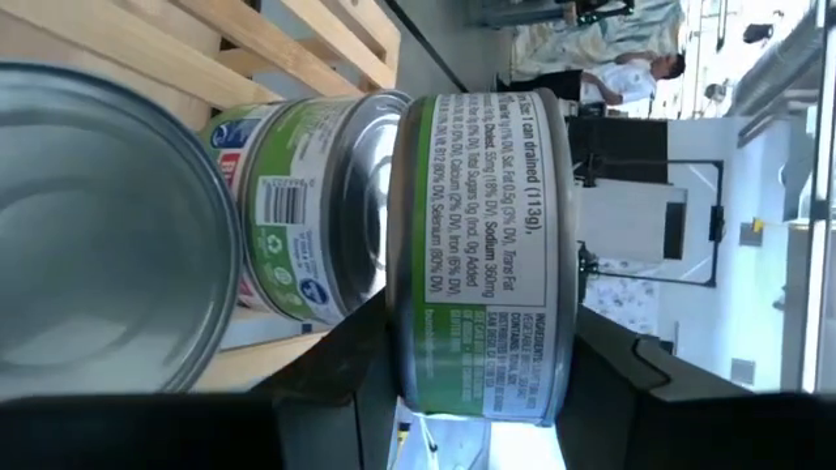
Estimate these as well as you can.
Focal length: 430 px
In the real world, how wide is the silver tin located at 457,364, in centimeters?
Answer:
3.3
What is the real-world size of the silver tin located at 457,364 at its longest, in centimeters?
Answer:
6.6
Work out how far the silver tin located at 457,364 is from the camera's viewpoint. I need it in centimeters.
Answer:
7.9
